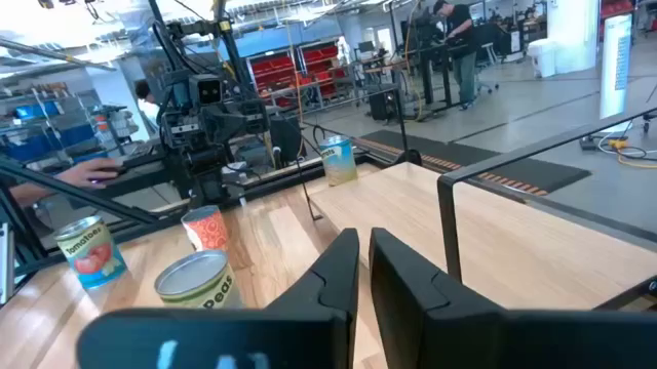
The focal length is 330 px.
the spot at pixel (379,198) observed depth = 50.3 centimeters
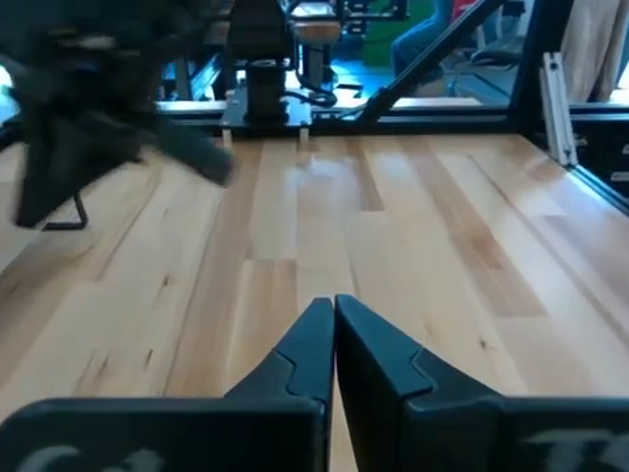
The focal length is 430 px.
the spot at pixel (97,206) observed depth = 42.4 centimeters
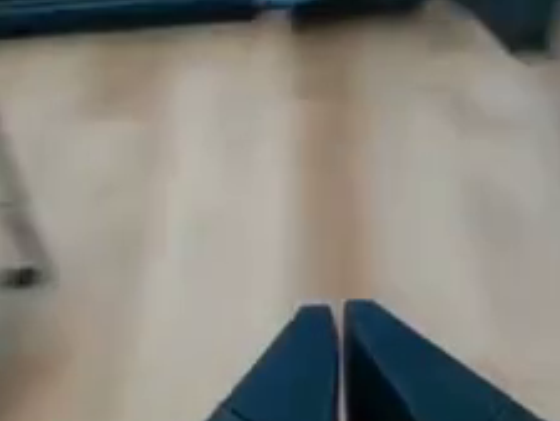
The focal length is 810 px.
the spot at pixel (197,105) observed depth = 47.7 centimeters
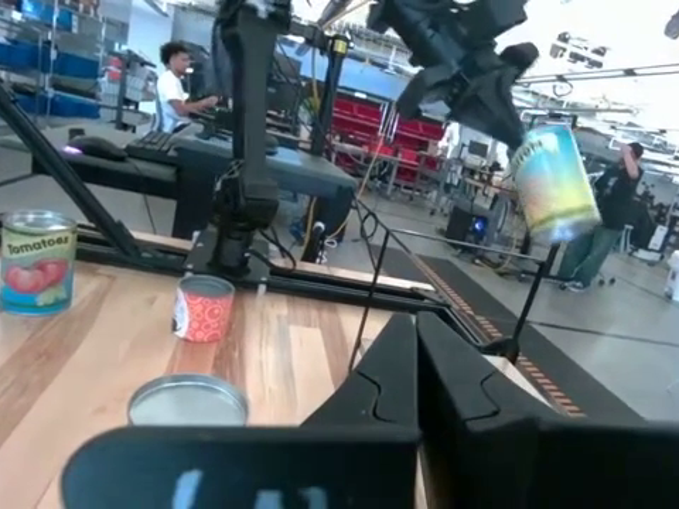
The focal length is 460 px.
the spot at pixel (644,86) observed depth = 437.8 centimeters
